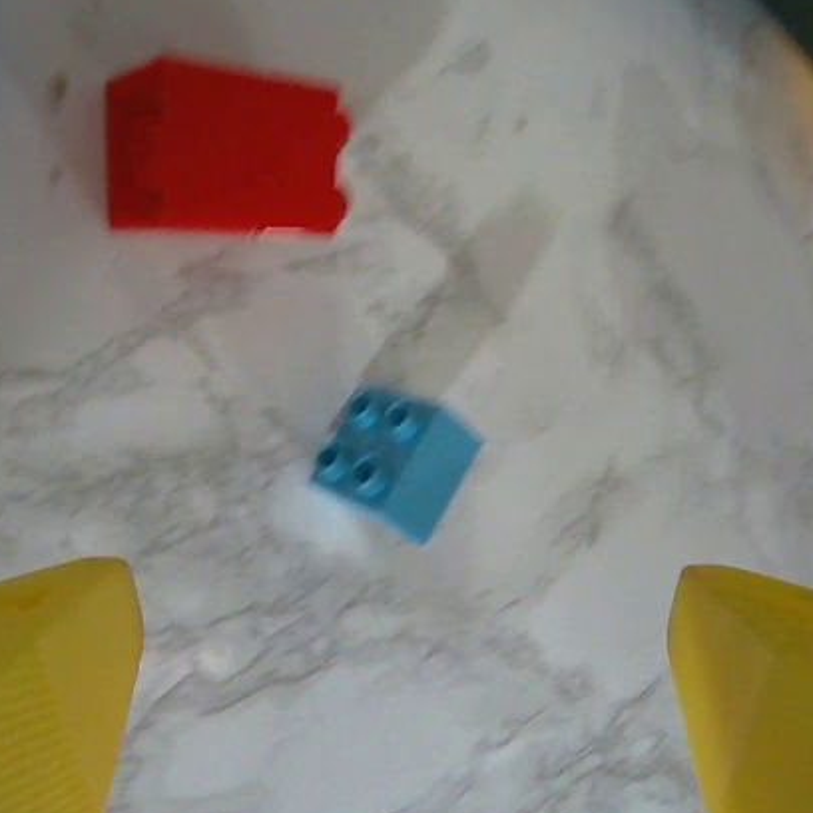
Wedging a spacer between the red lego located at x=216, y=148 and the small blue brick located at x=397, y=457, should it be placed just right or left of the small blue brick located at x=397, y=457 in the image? left
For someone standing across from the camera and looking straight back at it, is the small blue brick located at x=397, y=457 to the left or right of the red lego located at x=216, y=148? left
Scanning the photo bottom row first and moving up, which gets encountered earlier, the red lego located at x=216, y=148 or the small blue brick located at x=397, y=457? the small blue brick
